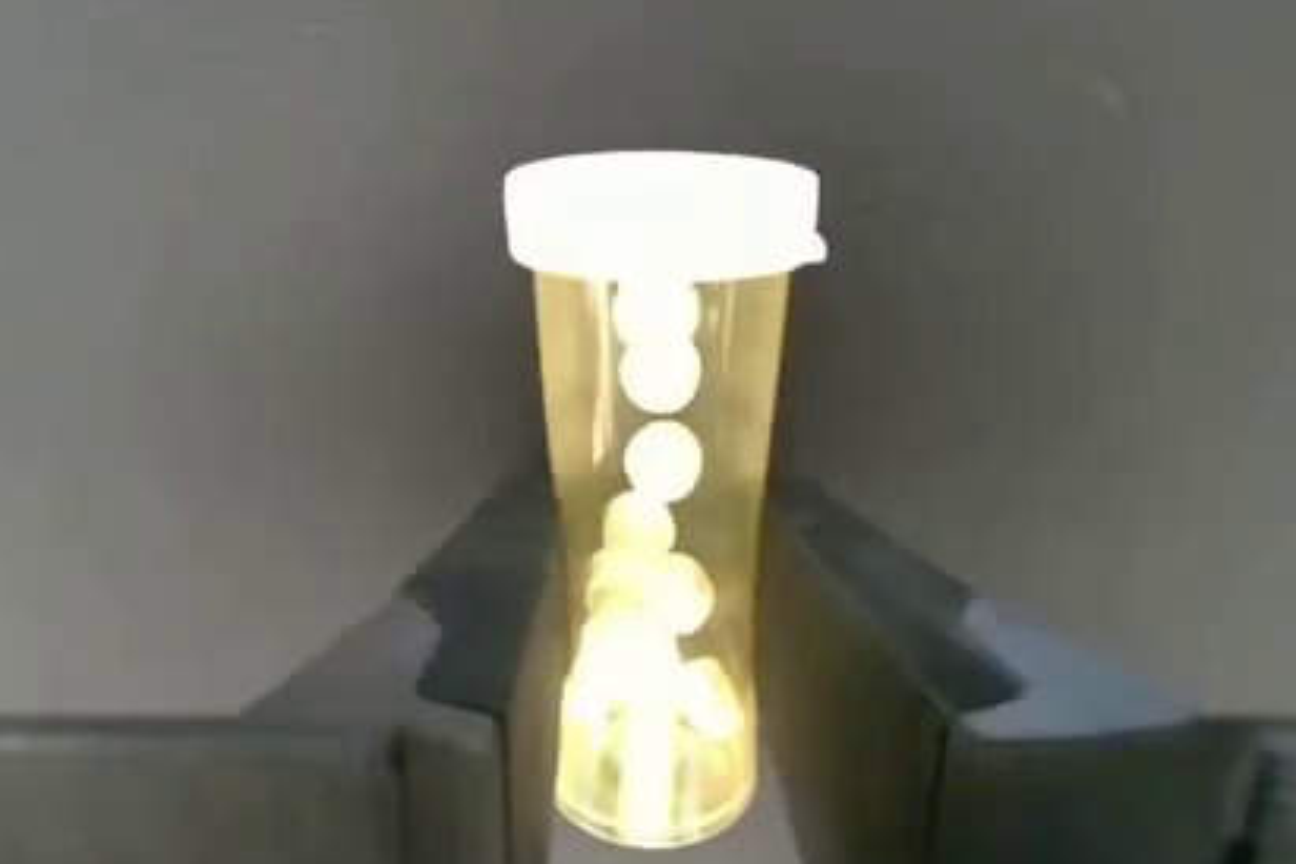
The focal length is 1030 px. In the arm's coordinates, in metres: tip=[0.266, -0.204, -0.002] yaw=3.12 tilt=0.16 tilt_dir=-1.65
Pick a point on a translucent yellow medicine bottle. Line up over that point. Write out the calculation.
Translucent yellow medicine bottle: at (654, 569)
Going straight down, the gripper lands at: (644, 521)
Gap right in the picture ≈ -0.001 m
Gap up in the picture ≈ 0.003 m
Picture right, in the arm's axes = (cos(yaw), sin(yaw)) = (cos(3.12), sin(3.12)) = (-1.000, 0.022)
Picture up, in the arm's axes = (-sin(yaw), cos(yaw)) = (-0.022, -1.000)
Move = gap right * picture right + gap up * picture up = -0.001 * (-1.000, 0.022) + 0.003 * (-0.022, -1.000) = (0.001, -0.003) m
Goal = tip + move = (0.266, -0.204) + (0.001, -0.003) = (0.267, -0.207) m
Distance to move = sqrt(0.001^2 + (-0.003)^2) = 0.003 m
Already lined up (within 0.02 m)? 0.003 < 0.02, so yes
